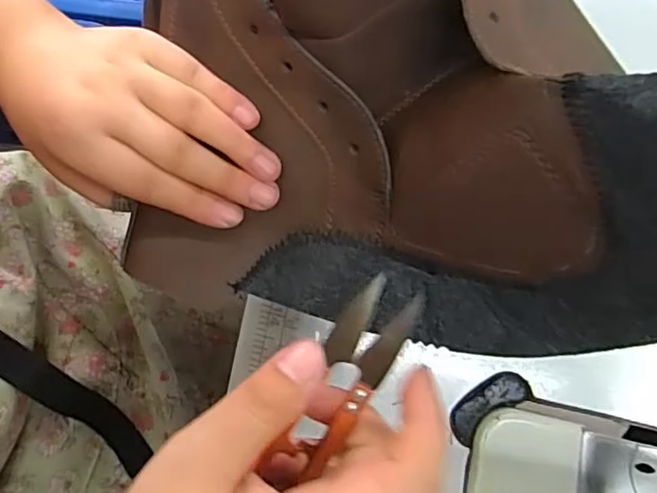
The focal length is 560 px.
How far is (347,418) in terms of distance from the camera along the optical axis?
0.731ft

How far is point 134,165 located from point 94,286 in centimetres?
22.8

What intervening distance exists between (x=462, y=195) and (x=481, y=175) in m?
0.01

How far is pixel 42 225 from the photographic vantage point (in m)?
0.42

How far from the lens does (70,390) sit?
1.276 feet

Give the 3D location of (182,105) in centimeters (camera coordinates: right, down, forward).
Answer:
(-6.5, -6.3, 23.5)

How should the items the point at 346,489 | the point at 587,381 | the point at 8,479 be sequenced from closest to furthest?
the point at 346,489 → the point at 587,381 → the point at 8,479

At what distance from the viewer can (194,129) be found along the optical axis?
0.24 metres

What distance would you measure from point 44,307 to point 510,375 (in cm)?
33.4

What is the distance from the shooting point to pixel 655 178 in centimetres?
16.9

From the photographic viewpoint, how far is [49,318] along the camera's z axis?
0.42m

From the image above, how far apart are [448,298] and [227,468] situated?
11.3 centimetres

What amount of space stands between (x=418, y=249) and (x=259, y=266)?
71mm

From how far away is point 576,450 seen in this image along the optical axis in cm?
32.0

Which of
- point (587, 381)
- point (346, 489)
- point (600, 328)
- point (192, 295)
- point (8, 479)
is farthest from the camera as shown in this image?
point (8, 479)

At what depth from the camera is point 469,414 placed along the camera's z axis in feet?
1.04

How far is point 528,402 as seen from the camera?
32.0cm

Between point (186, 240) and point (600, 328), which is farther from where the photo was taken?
point (186, 240)

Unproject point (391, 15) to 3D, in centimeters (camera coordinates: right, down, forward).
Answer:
(2.6, -9.7, 22.9)

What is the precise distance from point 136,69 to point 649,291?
21.5 cm

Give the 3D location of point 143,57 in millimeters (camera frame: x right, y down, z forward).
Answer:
(-85, -87, 241)

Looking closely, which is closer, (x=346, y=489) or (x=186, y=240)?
(x=346, y=489)

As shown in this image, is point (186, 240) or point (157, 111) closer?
point (157, 111)
